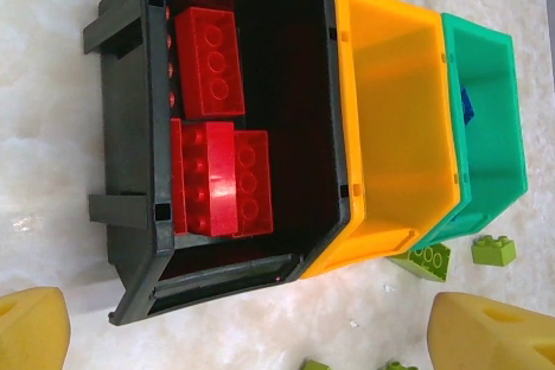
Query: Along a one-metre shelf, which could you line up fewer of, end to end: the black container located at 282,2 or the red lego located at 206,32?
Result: the black container
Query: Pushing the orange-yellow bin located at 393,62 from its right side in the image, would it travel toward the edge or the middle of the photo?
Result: the middle
